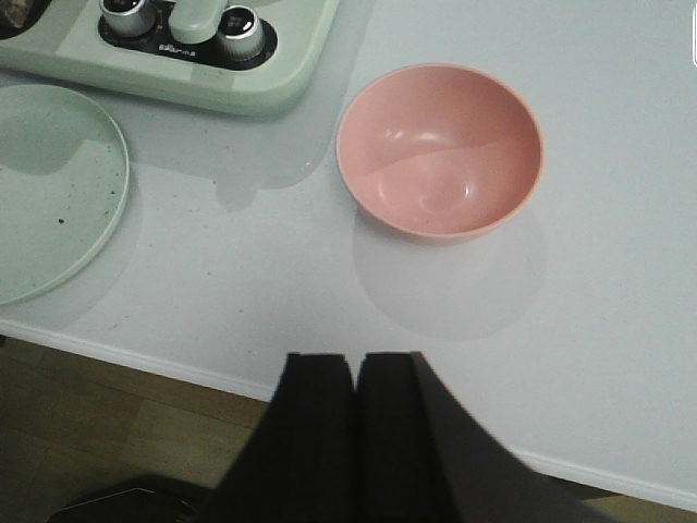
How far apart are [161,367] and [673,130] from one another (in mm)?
419

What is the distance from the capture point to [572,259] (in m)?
0.38

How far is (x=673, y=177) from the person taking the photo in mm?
402

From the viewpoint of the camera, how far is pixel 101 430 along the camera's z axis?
3.797 ft

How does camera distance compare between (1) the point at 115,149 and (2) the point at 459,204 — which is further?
(1) the point at 115,149

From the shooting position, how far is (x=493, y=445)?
7.7 cm

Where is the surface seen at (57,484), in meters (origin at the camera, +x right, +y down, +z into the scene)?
(-0.615, 0.487, 1.118)

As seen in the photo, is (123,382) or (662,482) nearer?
(662,482)

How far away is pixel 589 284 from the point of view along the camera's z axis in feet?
1.21

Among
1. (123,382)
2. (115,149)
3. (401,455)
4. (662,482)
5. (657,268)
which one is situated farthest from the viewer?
(123,382)

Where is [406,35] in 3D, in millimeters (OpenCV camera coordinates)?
(47, -187, 468)

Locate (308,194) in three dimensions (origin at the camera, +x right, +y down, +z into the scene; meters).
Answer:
(-0.034, -0.042, 0.406)

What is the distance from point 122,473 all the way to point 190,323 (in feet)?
3.08

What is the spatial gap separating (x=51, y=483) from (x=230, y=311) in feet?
3.37

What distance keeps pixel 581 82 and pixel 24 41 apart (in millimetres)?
432

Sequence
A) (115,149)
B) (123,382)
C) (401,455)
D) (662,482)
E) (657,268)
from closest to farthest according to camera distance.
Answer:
(401,455)
(662,482)
(657,268)
(115,149)
(123,382)

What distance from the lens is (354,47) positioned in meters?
0.46

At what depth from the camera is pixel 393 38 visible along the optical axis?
46.6 centimetres

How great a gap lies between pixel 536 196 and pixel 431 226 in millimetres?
86

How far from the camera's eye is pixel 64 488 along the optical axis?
1.11 metres

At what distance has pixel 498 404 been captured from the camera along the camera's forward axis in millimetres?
340

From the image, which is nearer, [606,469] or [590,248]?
[606,469]

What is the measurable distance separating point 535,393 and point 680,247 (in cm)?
15.2
